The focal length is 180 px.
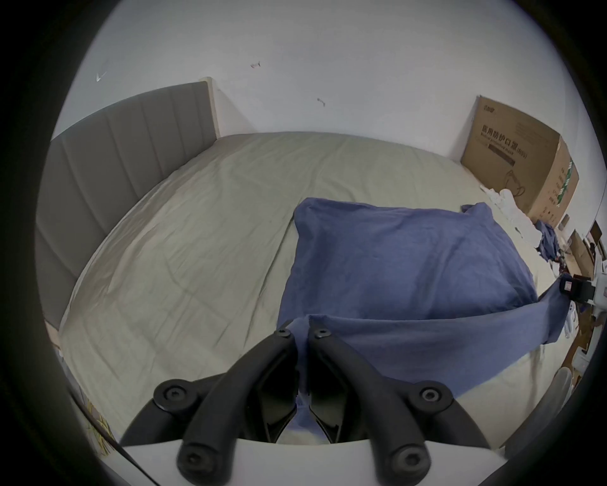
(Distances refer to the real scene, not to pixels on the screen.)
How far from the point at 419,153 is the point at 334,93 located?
20.65 inches

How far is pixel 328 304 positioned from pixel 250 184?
0.344 meters

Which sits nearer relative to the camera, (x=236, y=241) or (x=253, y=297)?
(x=253, y=297)

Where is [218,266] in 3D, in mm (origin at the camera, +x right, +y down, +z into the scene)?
(-130, 36, 255)

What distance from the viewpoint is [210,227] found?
0.313m

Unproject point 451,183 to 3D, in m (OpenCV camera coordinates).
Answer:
(0.560, -0.230, 0.505)

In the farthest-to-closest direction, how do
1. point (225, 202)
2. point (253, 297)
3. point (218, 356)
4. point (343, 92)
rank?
point (343, 92) > point (225, 202) > point (253, 297) > point (218, 356)

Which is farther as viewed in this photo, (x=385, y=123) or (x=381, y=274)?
(x=385, y=123)

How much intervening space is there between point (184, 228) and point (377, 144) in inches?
33.18

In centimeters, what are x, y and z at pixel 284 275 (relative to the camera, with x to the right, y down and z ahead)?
(-2.7, 4.5, 24.7)

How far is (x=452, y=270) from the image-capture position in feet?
0.812

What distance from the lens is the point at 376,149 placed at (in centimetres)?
65.1

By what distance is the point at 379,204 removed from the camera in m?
0.369

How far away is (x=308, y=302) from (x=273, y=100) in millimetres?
975

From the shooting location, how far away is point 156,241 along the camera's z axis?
0.948ft

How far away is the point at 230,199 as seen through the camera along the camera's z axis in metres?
0.377

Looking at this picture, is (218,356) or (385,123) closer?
(218,356)

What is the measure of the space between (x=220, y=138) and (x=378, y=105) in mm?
880

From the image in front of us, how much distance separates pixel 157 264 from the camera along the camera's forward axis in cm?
25.1

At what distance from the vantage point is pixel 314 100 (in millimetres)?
717

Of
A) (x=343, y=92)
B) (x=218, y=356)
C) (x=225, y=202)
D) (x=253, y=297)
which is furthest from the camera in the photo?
(x=343, y=92)

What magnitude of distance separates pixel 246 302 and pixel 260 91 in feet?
3.269

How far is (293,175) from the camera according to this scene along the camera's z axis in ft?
1.476
